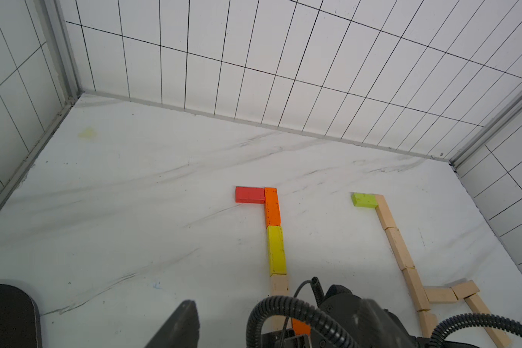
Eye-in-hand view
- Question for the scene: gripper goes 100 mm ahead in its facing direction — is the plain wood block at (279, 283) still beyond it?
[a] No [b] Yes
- b
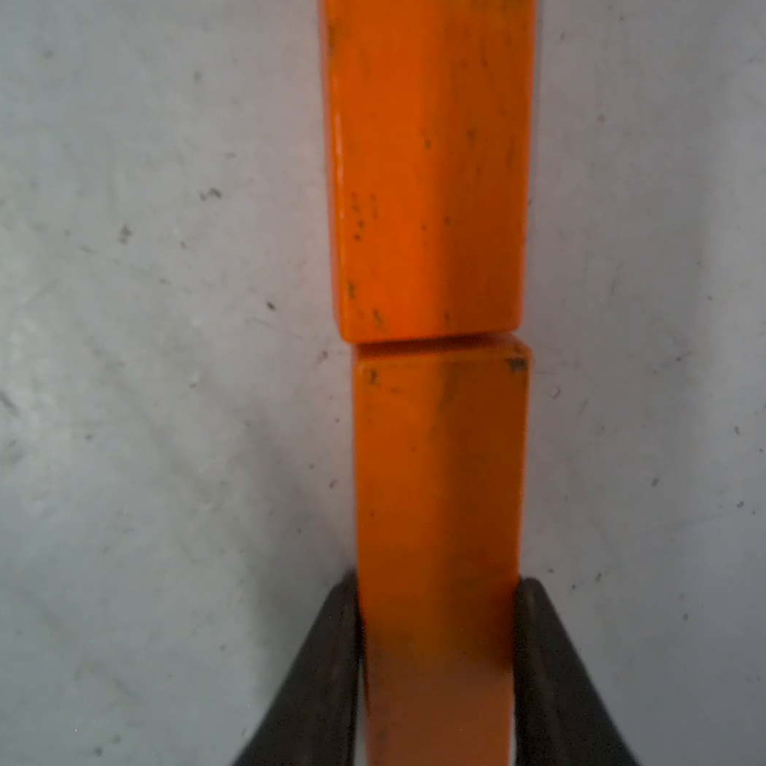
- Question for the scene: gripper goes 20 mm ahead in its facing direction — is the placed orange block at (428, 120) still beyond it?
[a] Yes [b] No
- b
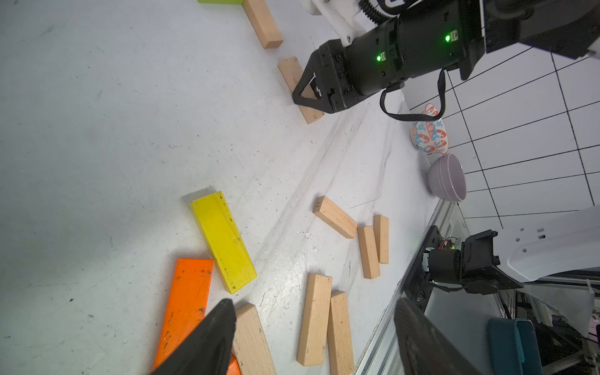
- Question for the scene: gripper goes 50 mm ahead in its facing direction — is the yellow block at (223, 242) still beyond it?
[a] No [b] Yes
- b
